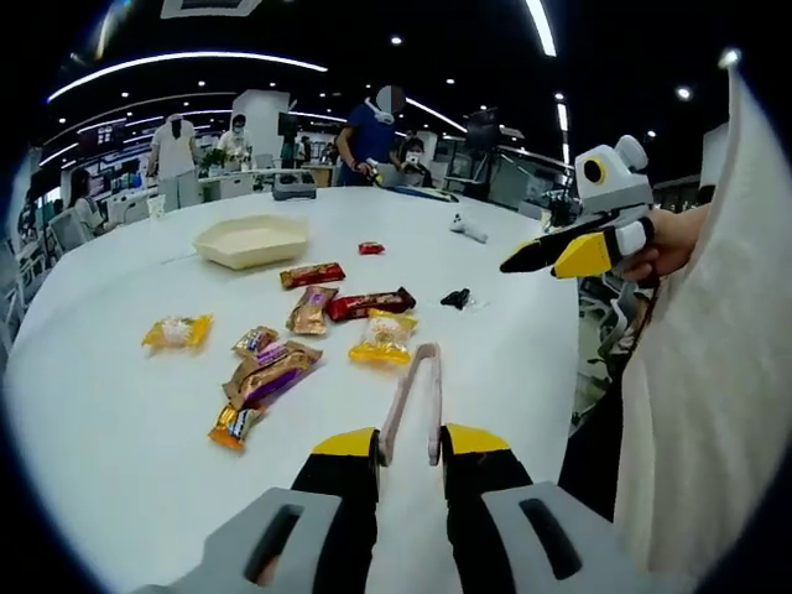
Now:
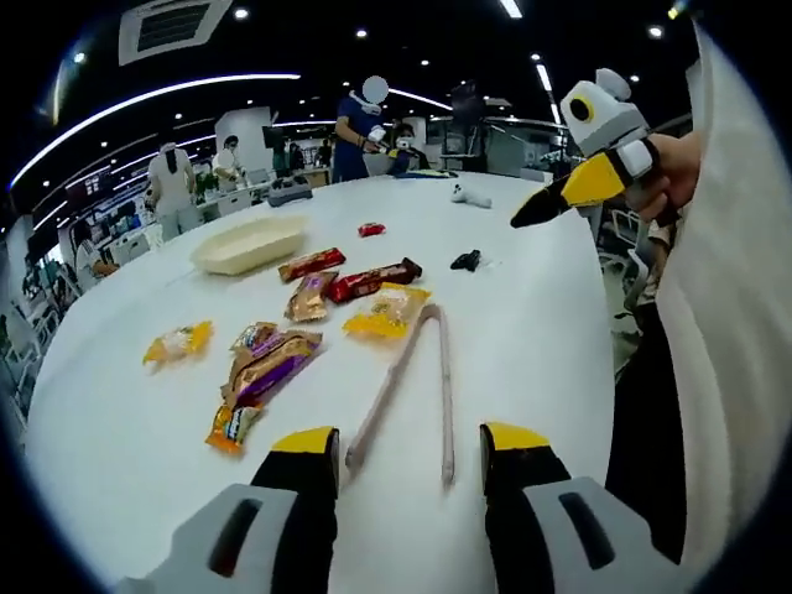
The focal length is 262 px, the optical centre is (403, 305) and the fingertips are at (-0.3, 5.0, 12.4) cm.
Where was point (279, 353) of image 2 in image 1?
[282, 364]
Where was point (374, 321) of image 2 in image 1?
[370, 347]
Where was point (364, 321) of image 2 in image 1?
[361, 345]
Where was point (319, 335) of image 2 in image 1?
[320, 353]
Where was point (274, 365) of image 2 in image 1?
[278, 375]
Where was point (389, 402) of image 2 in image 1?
[396, 428]
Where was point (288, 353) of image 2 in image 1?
[291, 365]
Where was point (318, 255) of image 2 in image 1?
[320, 267]
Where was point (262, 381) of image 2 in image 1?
[266, 388]
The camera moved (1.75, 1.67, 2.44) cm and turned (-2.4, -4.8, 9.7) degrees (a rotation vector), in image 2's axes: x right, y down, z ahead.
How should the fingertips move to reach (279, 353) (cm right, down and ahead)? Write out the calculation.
In image 1: (282, 364)
Lens distortion: small
Without the rotation = (282, 364) rotated by (2.4, 4.8, -9.7) degrees = (319, 368)
Disparity in x = 319 − 279 = 40 px
Pixels from centre = 319 − 403 = -84 px
Depth = (focal length × move right − pixels from centre × move ahead) ÷ disparity = (262 × 1.75 − (-84) × 2.44) ÷ 40 = (458.5 − (-204.96)) ÷ 40 = 663.46 ÷ 40 = 16.6 cm
Right of the camera ≈ -8.7 cm
Down from the camera ≈ 3.3 cm
Offset = (right, down, depth) − fingertips = (-8.7, 3.3, 16.6) − (-0.3, 5.0, 12.4) = (-8.4, -1.7, 4.2) cm
Between the fingers? no
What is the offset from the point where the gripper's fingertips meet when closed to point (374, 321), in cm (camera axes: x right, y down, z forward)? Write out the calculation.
In image 1: (370, 347)
Lens distortion: small
Without the rotation = (370, 347) rotated by (2.4, 4.8, -9.7) degrees = (399, 339)
Disparity in x = 399 − 374 = 25 px
Pixels from centre = 399 − 403 = -4 px
Depth = (focal length × move right − pixels from centre × move ahead) ÷ disparity = (262 × 1.75 − (-4) × 2.44) ÷ 25 = (458.5 − (-9.76)) ÷ 25 = 468.26 ÷ 25 = 18.7 cm
Right of the camera = (x − centre x) × depth ÷ focal length = (374 − 403) × 18.7 ÷ 262 = -2.1 cm
Down from the camera = (y − centre y) × depth ÷ focal length = (321 − 305) × 18.7 ÷ 262 = 1.1 cm
Offset = (right, down, depth) − fingertips = (-2.1, 1.1, 18.7) − (-0.3, 5.0, 12.4) = (-1.8, -3.9, 6.3) cm
Between the fingers? no
